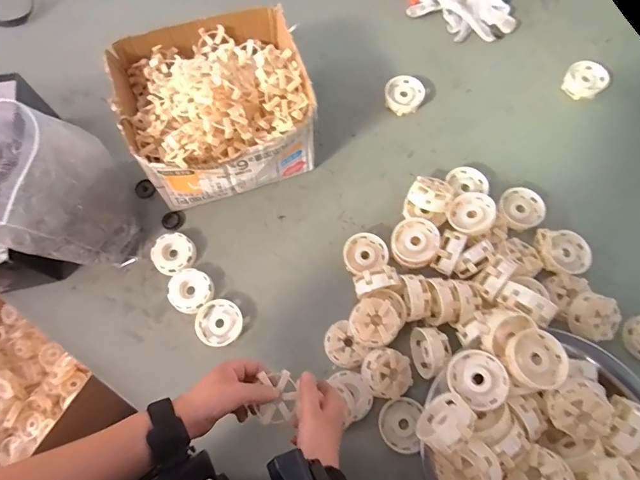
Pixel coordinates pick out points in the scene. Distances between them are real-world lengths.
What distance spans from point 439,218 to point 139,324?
0.505 metres

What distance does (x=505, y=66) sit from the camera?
31.46 inches

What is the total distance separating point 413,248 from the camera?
0.614 metres

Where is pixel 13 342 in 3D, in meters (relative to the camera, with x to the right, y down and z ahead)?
(-0.874, 0.291, 1.116)

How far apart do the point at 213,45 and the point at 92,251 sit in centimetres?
38.2

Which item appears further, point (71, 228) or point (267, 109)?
point (267, 109)

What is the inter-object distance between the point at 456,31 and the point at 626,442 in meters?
0.741

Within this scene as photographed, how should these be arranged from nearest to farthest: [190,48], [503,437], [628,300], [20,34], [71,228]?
1. [503,437]
2. [71,228]
3. [190,48]
4. [628,300]
5. [20,34]

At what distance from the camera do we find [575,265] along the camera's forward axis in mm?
629

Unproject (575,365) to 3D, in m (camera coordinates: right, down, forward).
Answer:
(0.306, 0.150, 0.495)

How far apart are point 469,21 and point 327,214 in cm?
50.9

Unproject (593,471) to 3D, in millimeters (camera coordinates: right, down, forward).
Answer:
(311, 264, 470)

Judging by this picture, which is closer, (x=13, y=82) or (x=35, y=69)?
(x=13, y=82)

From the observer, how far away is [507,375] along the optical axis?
0.492 metres

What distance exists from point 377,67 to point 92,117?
0.554 m

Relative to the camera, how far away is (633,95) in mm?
794

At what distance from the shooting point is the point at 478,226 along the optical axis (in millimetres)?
619

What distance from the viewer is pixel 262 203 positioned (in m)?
0.686

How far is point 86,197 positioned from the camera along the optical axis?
0.551 metres

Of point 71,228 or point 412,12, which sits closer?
point 71,228

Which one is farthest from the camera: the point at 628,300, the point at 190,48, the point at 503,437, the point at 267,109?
the point at 628,300

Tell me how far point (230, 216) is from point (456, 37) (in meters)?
0.578

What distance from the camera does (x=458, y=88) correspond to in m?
0.784
